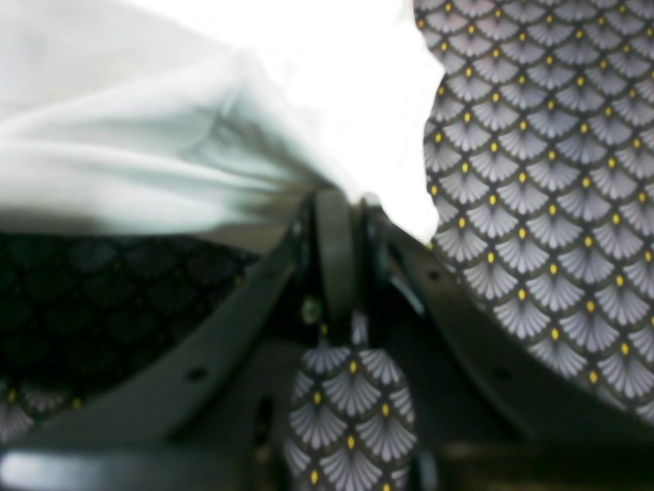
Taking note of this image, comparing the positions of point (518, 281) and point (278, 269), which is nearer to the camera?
point (278, 269)

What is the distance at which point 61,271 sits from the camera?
24.4cm

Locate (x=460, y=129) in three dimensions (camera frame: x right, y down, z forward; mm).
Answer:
(94, -82, 257)

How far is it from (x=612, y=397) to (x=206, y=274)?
249 millimetres

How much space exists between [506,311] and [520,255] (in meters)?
0.04

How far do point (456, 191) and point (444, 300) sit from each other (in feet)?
0.61

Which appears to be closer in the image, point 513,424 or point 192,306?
point 513,424

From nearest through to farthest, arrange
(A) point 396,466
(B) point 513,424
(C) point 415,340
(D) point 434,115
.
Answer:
1. (B) point 513,424
2. (C) point 415,340
3. (A) point 396,466
4. (D) point 434,115

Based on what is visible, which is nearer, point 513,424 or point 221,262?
point 513,424

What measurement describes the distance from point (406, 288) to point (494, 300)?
0.535 ft

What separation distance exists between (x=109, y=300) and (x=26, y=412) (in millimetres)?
72

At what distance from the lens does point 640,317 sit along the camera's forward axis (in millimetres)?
212

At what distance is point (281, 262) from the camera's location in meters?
0.09

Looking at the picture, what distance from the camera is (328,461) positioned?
20.4 centimetres

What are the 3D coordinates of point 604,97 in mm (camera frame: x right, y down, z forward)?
(202, -108, 256)

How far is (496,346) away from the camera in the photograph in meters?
0.06

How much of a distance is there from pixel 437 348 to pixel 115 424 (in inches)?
2.01

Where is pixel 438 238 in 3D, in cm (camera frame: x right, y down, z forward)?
(7.2, -0.5, 23.5)

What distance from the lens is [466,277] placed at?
0.742 feet

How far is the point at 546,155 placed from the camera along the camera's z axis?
0.25 metres

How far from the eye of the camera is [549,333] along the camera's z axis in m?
0.21

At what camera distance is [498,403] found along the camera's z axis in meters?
0.05

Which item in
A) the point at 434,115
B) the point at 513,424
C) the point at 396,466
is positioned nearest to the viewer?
the point at 513,424
